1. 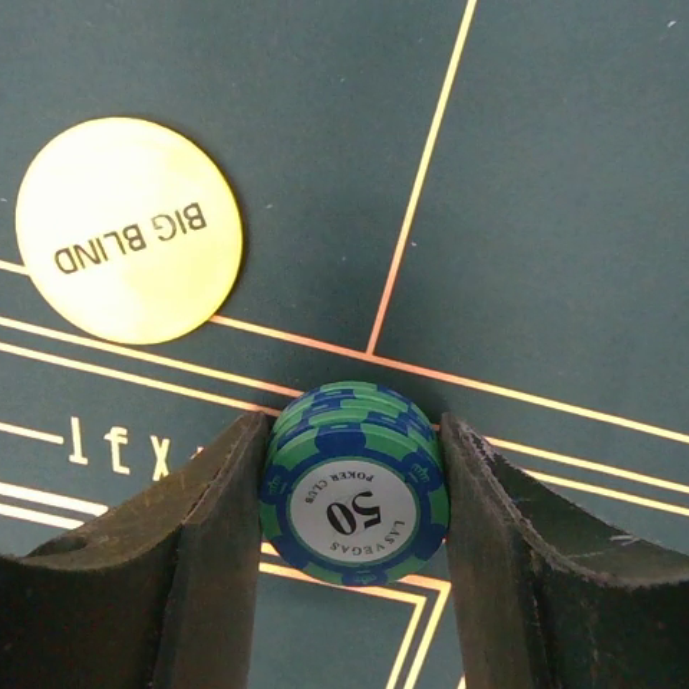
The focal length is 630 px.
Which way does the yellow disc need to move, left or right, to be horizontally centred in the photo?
right
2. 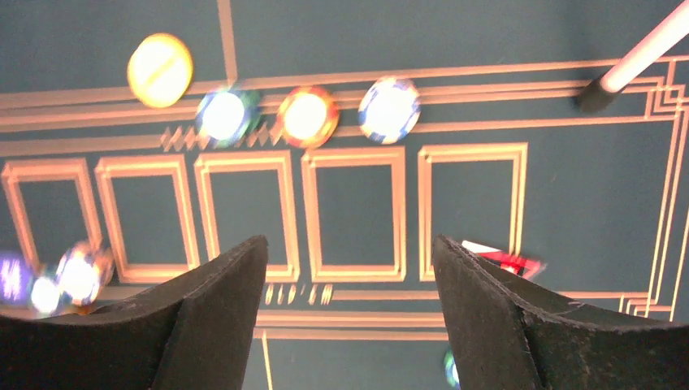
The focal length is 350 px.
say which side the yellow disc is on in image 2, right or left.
left
